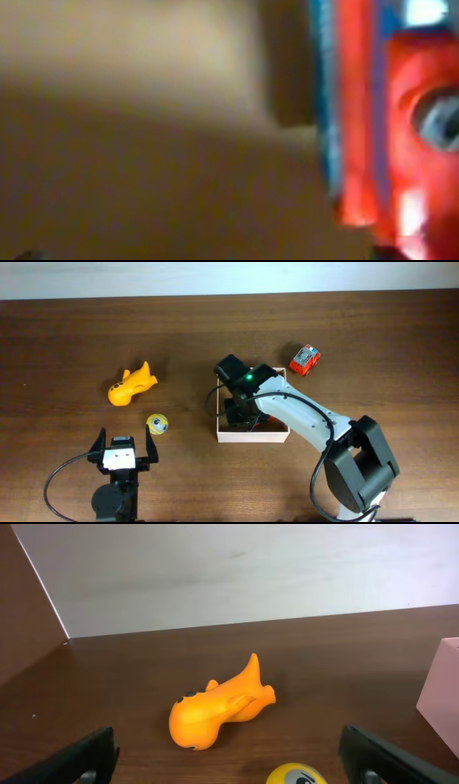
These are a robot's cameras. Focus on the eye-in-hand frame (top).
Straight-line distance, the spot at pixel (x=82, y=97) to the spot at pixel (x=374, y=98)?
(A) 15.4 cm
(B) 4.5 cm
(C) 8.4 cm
(C)
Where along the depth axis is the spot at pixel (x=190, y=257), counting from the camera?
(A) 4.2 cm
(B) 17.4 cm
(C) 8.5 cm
(B)
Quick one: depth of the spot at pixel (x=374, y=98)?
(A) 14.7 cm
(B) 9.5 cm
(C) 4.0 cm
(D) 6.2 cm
(B)
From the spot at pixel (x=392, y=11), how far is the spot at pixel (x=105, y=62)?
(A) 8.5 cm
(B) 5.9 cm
(A)
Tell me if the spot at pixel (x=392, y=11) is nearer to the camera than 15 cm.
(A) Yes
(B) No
(A)
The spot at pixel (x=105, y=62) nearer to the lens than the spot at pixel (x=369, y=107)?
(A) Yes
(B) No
(B)
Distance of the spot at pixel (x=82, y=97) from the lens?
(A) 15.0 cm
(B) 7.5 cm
(A)
